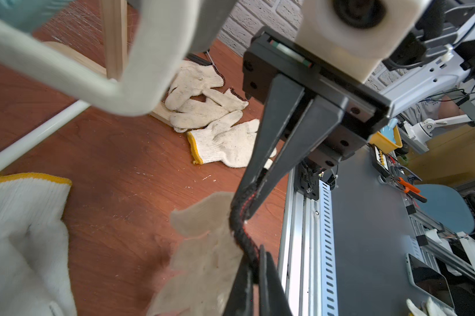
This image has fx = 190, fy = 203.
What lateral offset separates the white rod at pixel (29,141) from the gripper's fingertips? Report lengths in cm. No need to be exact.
left: 28 centimeters
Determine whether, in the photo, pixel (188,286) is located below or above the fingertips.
below
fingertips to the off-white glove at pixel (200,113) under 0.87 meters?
yes
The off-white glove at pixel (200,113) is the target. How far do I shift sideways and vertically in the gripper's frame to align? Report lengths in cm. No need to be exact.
left: 12 centimeters, down: 3 centimeters
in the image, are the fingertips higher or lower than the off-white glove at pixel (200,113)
lower
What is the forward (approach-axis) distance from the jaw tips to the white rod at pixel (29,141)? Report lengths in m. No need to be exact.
0.15 meters
